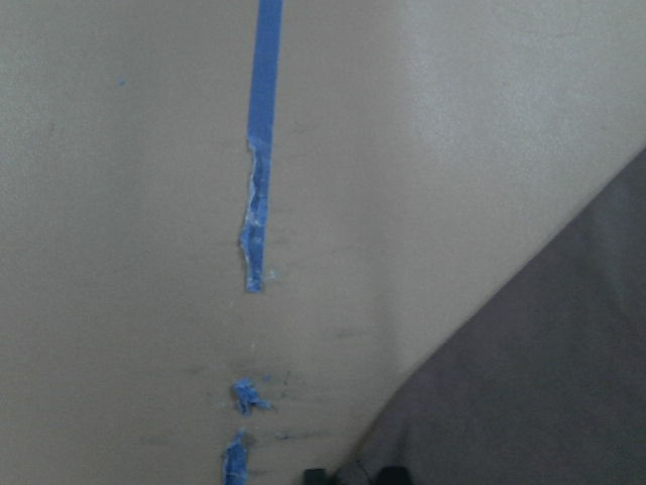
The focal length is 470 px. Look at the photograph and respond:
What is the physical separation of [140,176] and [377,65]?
0.342ft

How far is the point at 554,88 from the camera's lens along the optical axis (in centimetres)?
19.3

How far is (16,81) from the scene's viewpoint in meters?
0.187

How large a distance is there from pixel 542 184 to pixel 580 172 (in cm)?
1.7

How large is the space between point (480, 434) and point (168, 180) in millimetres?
145

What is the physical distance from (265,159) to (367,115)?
0.044 meters

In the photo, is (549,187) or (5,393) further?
(549,187)

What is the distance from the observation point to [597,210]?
0.180 m

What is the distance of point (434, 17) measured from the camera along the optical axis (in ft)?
0.654

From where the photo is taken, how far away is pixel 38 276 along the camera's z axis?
0.169 metres

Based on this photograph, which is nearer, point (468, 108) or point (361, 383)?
point (361, 383)

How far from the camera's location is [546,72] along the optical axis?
0.638ft

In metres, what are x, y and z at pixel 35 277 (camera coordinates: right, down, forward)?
(-0.103, 0.012, 0.168)

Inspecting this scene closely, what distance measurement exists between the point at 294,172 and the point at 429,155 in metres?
0.053

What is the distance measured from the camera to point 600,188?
0.183m

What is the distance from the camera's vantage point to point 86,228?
17.3cm

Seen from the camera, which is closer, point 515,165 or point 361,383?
point 361,383

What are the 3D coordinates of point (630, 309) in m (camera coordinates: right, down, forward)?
(0.113, 0.024, 0.172)

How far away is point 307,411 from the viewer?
0.525ft

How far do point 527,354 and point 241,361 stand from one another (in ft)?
0.331

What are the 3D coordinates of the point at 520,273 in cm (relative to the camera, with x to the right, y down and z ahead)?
(7.3, 1.0, 17.4)
